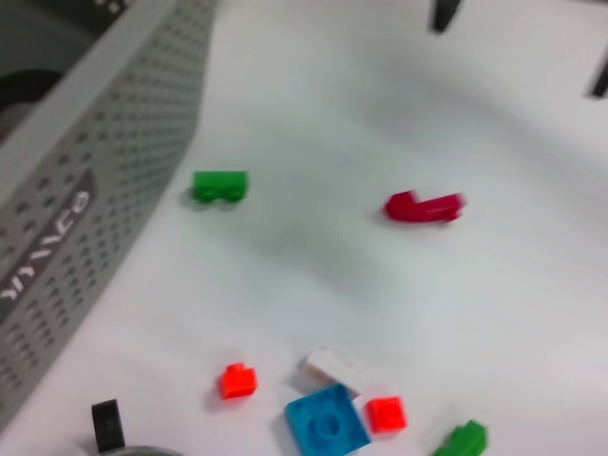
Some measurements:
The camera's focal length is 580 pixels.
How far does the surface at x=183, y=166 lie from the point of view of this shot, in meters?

It's about 0.348 meters away.

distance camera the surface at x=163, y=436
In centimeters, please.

Roughly 27.1 centimeters from the viewpoint.

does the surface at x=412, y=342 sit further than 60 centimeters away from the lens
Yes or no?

no

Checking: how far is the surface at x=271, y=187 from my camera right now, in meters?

Estimated at 0.354 meters.

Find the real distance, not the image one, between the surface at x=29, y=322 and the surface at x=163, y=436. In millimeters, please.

Roughly 92 millimeters in a straight line.

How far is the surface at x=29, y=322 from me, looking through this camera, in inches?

Close to 8.3 inches.

